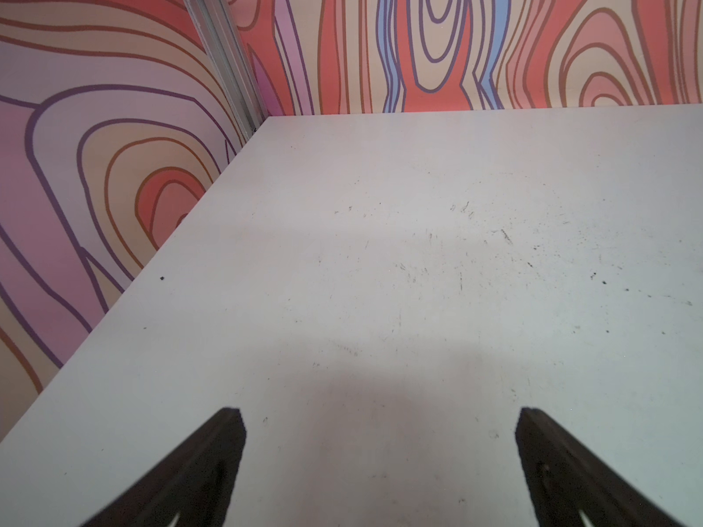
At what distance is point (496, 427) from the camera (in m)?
0.15

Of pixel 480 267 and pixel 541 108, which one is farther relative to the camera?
pixel 541 108

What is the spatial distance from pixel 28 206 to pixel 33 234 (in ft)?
0.07

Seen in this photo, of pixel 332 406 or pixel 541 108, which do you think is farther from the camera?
pixel 541 108

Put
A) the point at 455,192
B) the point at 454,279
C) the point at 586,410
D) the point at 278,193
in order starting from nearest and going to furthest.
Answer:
1. the point at 586,410
2. the point at 454,279
3. the point at 455,192
4. the point at 278,193

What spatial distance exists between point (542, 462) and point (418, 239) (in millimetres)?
179

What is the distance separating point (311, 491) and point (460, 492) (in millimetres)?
73

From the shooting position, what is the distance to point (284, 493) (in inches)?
6.02

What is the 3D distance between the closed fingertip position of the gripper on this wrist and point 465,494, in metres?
0.08

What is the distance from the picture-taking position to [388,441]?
15.7 centimetres

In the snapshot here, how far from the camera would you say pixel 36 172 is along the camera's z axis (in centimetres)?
24.7

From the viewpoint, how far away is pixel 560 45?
31.6 centimetres

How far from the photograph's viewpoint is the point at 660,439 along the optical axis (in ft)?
0.43

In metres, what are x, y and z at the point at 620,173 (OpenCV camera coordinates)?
(0.247, -0.078, 0.247)

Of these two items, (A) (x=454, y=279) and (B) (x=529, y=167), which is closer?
(A) (x=454, y=279)

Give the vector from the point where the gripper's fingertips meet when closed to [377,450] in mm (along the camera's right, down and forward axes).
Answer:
(6, 43, 60)

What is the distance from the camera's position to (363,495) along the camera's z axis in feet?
0.48

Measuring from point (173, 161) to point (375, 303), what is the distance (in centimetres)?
29.2

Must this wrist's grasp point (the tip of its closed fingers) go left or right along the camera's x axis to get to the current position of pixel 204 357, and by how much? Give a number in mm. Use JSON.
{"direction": "left", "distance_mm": 107}

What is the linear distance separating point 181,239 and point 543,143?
0.38m

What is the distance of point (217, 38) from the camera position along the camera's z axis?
1.297ft

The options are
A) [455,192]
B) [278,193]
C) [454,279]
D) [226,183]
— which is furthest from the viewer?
[226,183]

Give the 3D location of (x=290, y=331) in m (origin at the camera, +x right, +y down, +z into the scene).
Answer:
(-0.041, 0.044, 0.210)

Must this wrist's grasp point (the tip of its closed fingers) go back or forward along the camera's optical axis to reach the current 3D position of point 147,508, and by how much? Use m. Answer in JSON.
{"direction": "back", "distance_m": 0.032}

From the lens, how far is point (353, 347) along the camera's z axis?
0.19 m

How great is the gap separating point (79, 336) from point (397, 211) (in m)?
0.29

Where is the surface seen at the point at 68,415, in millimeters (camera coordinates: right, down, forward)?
(-178, 90, 205)
